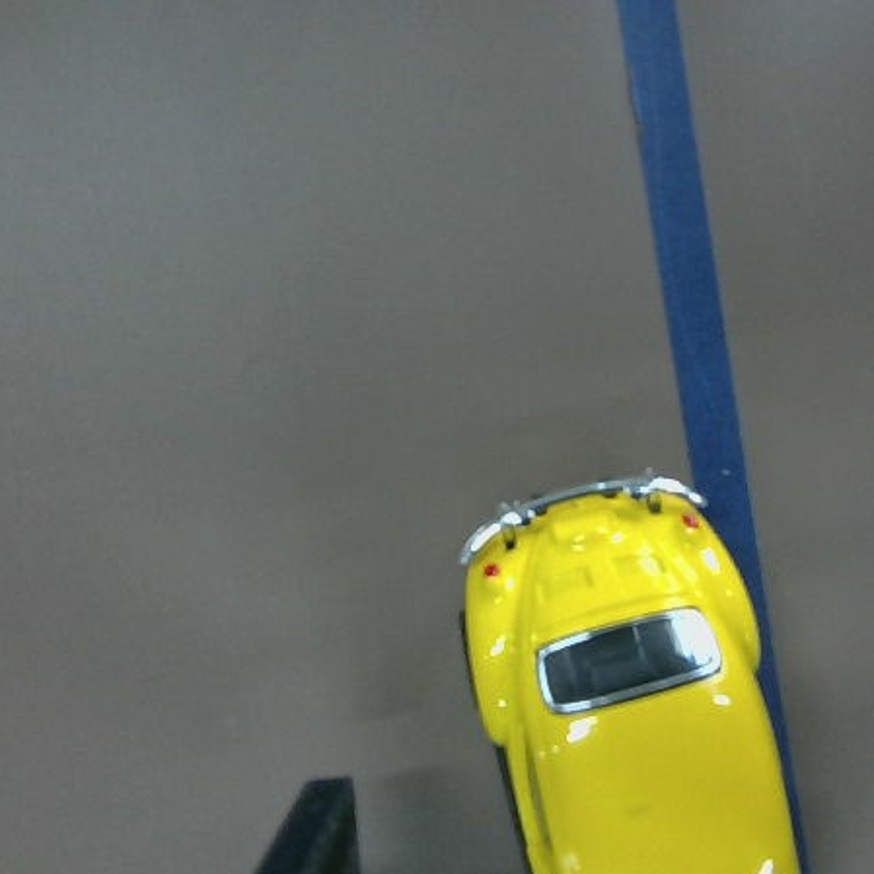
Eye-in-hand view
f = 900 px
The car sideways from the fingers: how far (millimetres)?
left 4 millimetres
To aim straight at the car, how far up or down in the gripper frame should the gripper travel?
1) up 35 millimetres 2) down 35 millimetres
1)
